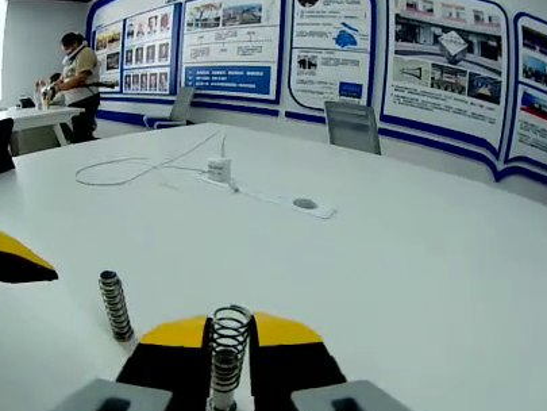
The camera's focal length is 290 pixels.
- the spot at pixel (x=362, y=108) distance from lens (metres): 1.53
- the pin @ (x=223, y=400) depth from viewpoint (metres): 0.13
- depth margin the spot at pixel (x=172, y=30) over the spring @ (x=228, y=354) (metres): 2.40
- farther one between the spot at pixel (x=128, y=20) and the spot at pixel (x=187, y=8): spot at pixel (x=128, y=20)
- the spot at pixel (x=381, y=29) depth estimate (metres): 1.67
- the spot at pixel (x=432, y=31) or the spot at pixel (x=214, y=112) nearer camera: spot at pixel (x=432, y=31)
